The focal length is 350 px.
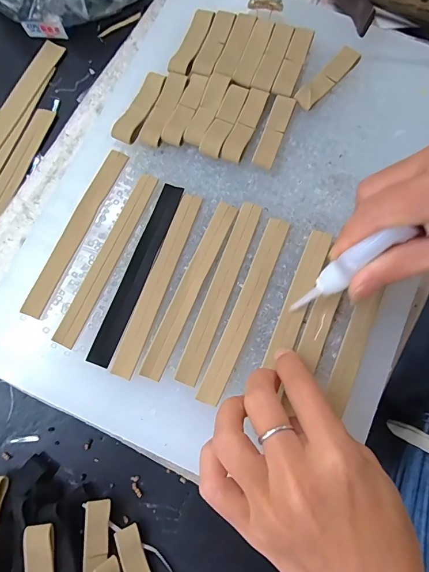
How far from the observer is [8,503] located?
234 mm

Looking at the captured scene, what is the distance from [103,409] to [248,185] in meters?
0.18

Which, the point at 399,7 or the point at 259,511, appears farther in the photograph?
the point at 399,7

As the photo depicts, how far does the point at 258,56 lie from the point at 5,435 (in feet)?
1.12

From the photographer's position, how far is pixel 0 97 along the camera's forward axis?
1.086 feet

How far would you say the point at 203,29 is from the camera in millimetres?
276

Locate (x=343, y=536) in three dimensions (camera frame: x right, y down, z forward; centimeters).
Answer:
(5.5, 10.6, 14.5)

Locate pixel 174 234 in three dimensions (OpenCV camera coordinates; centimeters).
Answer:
(-2.8, -3.6, 24.4)

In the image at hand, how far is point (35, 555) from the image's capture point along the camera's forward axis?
0.704 ft

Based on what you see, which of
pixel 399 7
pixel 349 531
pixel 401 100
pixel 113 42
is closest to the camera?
pixel 349 531

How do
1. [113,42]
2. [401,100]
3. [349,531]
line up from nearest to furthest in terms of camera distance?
1. [349,531]
2. [401,100]
3. [113,42]

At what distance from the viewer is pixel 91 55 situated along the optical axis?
338mm

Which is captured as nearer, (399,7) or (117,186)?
(117,186)

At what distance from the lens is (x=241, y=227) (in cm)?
24.6

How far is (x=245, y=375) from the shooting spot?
0.731 feet

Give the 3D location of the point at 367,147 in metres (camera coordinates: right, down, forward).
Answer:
(0.113, -0.103, 0.260)

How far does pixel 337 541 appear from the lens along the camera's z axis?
0.474 ft

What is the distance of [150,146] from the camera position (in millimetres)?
258

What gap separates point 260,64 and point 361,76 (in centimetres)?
7.8

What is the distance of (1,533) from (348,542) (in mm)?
220

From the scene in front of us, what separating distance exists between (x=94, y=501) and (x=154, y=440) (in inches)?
2.95

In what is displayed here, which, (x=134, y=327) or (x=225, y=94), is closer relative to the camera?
(x=134, y=327)

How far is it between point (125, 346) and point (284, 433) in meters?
0.12
